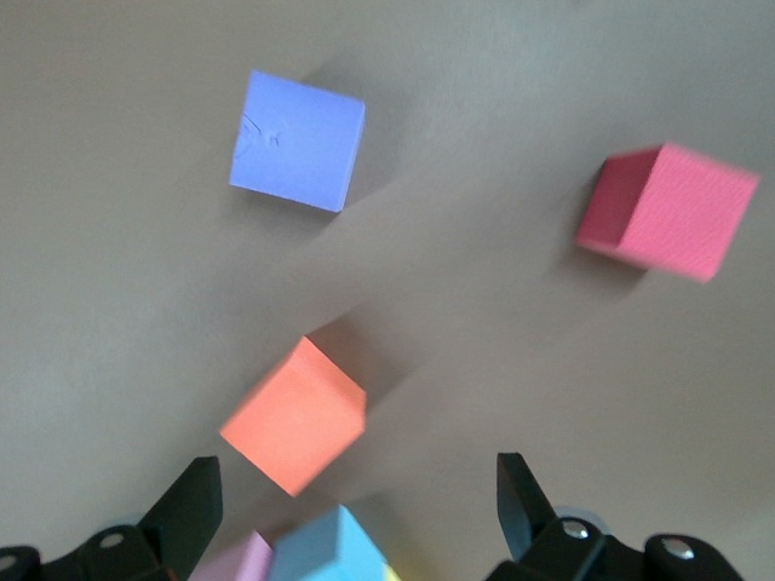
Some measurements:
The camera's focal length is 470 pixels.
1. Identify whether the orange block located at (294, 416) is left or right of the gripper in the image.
left
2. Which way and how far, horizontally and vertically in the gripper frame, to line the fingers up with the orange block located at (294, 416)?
4.4 cm left, then 2.7 cm down
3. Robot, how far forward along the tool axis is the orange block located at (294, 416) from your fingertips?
11.1 cm
